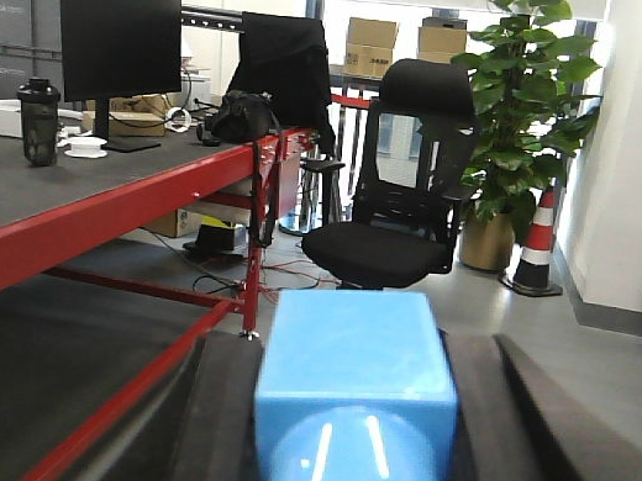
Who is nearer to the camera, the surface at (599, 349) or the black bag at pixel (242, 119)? The black bag at pixel (242, 119)
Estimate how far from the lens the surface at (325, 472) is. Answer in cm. Approx. 7.7 cm
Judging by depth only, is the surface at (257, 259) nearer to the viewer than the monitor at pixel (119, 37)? No
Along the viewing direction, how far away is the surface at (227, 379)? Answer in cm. Approx. 9.4 cm
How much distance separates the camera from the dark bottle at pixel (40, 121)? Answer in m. Approx. 1.432 m
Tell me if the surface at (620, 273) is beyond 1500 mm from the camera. Yes
